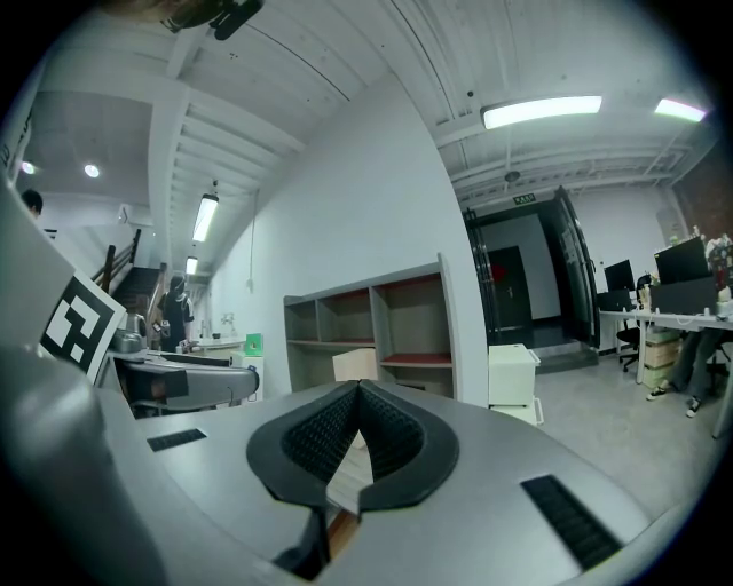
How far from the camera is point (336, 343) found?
2.327ft

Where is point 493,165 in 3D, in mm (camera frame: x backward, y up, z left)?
(-1539, 1575, -1591)

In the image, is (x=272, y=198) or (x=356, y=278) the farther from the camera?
(x=272, y=198)

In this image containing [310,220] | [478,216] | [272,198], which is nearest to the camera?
[310,220]

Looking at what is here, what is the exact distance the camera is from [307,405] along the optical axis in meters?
0.076

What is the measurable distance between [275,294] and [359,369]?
3.373 ft

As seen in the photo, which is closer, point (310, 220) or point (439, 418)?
point (439, 418)

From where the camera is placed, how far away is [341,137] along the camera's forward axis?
962 mm

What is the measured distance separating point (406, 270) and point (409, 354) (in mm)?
322

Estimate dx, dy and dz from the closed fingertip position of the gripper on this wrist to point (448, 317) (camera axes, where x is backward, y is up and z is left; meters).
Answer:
(-0.361, -0.018, -0.252)

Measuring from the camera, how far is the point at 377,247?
2.483ft

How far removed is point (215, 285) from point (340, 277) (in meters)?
3.418

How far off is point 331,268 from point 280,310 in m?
0.600

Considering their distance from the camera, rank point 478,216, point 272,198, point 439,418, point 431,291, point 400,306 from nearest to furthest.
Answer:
point 439,418 → point 431,291 → point 400,306 → point 272,198 → point 478,216

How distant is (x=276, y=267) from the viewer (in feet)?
4.201

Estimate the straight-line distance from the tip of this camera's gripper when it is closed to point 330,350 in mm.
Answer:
845

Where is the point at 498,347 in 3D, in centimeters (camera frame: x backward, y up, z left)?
(-103.7, -39.4, -98.0)

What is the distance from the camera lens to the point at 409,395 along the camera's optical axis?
0.087m

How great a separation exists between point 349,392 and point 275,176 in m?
2.152

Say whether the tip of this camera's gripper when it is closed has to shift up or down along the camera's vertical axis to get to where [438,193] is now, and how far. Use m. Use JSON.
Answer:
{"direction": "up", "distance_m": 0.455}

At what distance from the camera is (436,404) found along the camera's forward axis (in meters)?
0.075

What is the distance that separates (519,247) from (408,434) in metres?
3.807

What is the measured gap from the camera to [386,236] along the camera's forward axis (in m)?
0.734

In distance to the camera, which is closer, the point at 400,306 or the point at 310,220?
the point at 400,306

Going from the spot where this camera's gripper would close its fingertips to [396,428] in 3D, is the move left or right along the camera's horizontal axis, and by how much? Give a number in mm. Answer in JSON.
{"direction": "right", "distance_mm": 23}

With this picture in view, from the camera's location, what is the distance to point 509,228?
255.3 centimetres

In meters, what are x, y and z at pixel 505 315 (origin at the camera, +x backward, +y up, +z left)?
(-2.568, -0.397, -2.537)
